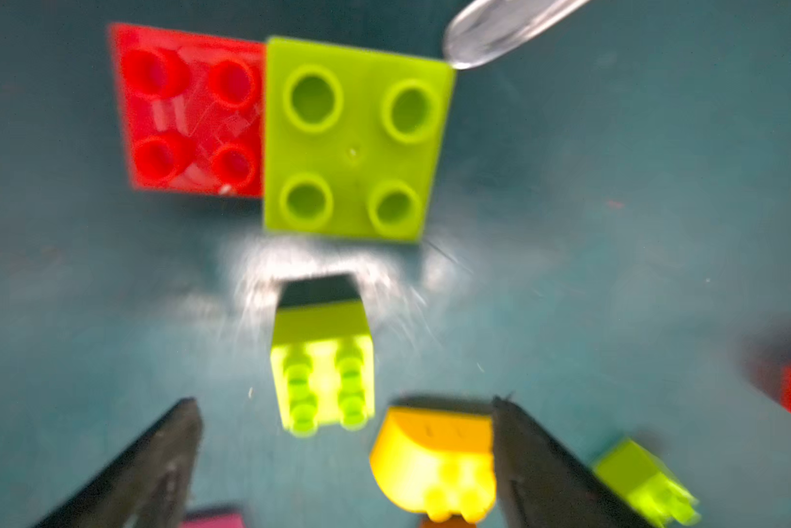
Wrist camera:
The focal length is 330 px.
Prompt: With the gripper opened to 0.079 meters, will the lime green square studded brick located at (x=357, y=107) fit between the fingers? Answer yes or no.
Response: Yes.

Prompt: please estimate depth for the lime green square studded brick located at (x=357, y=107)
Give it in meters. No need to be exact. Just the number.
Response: 0.06

